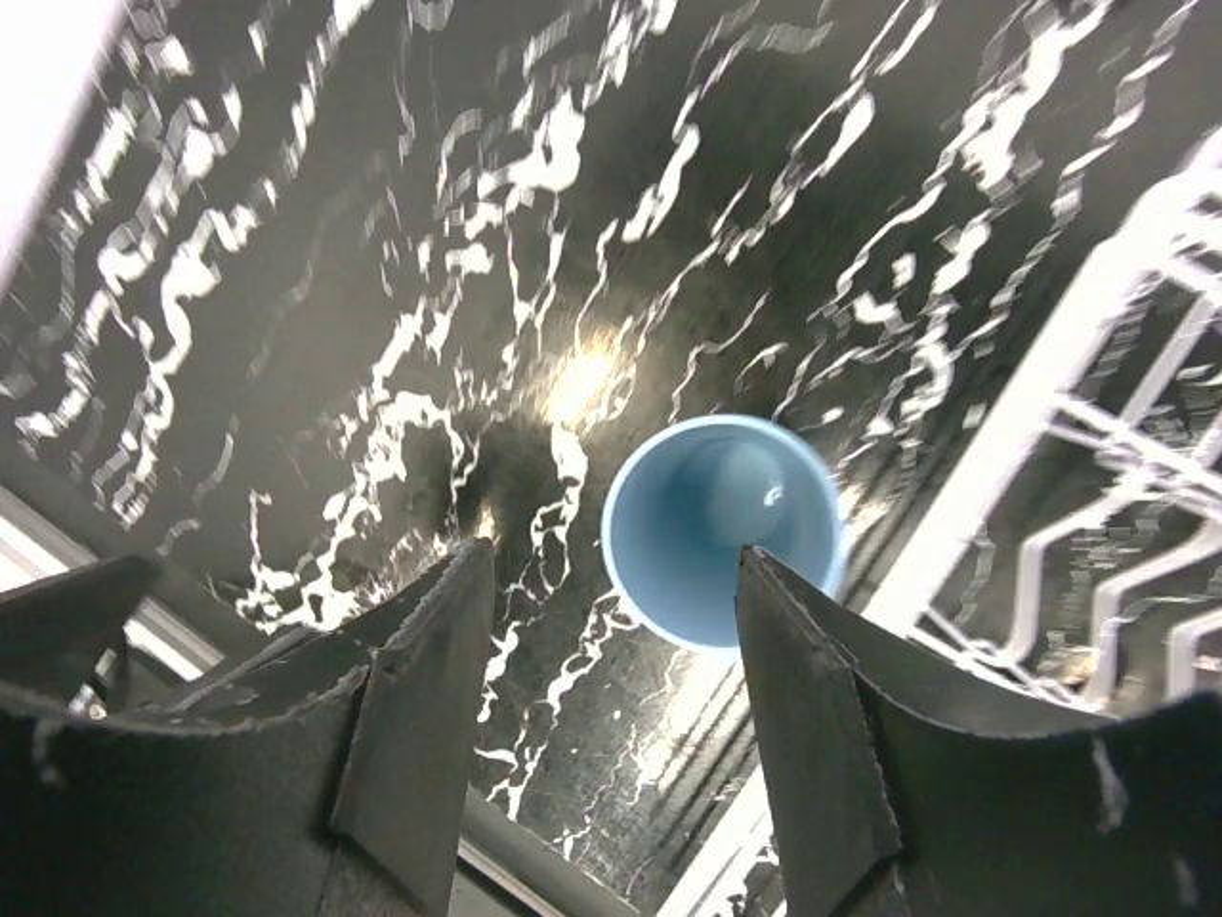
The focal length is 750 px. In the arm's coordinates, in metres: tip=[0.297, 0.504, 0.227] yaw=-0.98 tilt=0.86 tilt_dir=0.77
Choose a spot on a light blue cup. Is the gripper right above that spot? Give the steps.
Light blue cup: pixel (715, 486)
Where the gripper would land: (703, 495)
Gap right in the image ≈ 0.006 m
Gap up in the image ≈ 0.005 m
Image right, in the arm's axes = (cos(yaw), sin(yaw)) = (cos(-0.98), sin(-0.98)) = (0.557, -0.830)
Image up, in the arm's axes = (-sin(yaw), cos(yaw)) = (0.830, 0.557)
Move = gap right * image right + gap up * image up = 0.006 * (0.557, -0.830) + 0.005 * (0.830, 0.557) = (0.007, -0.002) m
Goal = tip + move = (0.297, 0.504) + (0.007, -0.002) = (0.304, 0.502) m
Distance to move = sqrt(0.007^2 + (-0.002)^2) = 0.007 m
Lined up (within 0.02 m)? 0.007 < 0.02, so yes
